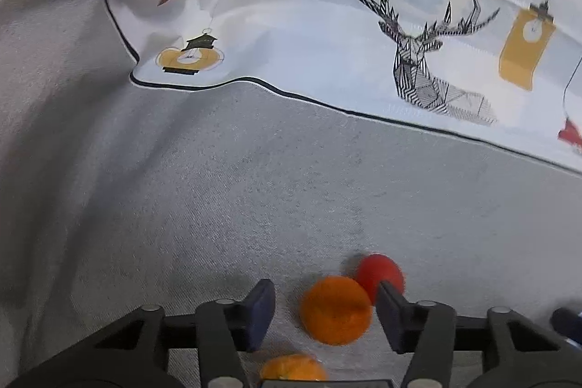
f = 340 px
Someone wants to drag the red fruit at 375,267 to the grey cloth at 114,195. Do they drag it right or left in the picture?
Left
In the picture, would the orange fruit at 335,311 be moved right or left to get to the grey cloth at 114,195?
Left
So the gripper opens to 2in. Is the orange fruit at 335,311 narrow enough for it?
Yes
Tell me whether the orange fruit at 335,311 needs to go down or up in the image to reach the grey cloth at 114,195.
Up
